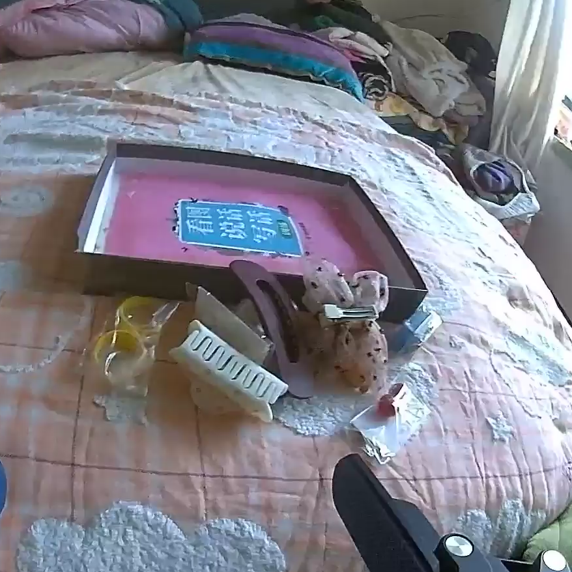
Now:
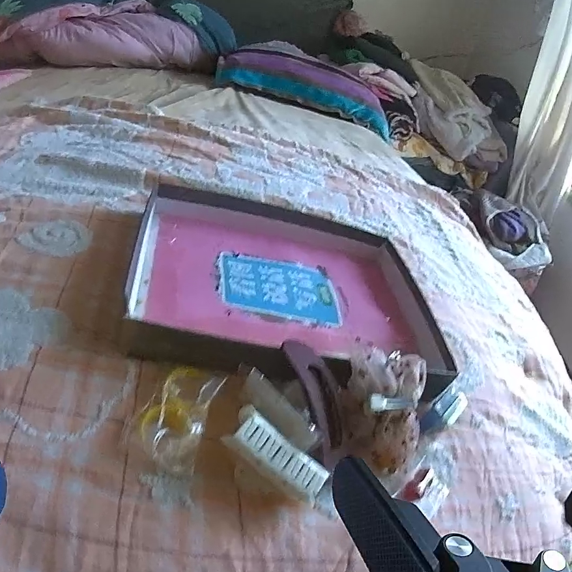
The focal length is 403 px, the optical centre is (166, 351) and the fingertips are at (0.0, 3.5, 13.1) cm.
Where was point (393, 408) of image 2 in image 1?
[351, 317]
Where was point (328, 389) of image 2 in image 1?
[281, 305]
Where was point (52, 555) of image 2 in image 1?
[12, 479]
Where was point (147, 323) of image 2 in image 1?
[96, 254]
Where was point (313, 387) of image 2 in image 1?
[264, 301]
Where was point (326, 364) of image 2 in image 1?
[278, 280]
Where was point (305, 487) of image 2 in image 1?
[261, 396]
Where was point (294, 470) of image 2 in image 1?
[247, 379]
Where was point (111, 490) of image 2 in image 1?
[67, 414]
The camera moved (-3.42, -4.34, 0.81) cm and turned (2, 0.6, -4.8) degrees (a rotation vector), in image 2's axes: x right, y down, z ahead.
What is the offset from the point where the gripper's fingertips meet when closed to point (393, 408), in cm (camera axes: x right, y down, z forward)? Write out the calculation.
Match in image 1: (351, 317)
Lens distortion: too large to triangulate
Depth: about 24.7 cm
Right of the camera: about 15.8 cm
Down from the camera: about 4.0 cm
From the fingertips = (right, down, depth) - fingertips = (15.8, 4.0, 24.7) - (0.0, 3.5, 13.1) = (15.8, 0.5, 11.6) cm
Between the fingers? no
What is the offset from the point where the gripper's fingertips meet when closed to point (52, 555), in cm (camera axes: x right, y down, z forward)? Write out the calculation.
Match in image 1: (12, 479)
Lens distortion: too large to triangulate
Depth: about 20.6 cm
Right of the camera: about -6.6 cm
Down from the camera: about 11.9 cm
From the fingertips = (right, down, depth) - fingertips = (-6.6, 11.9, 20.6) - (0.0, 3.5, 13.1) = (-6.6, 8.4, 7.5) cm
Between the fingers? no
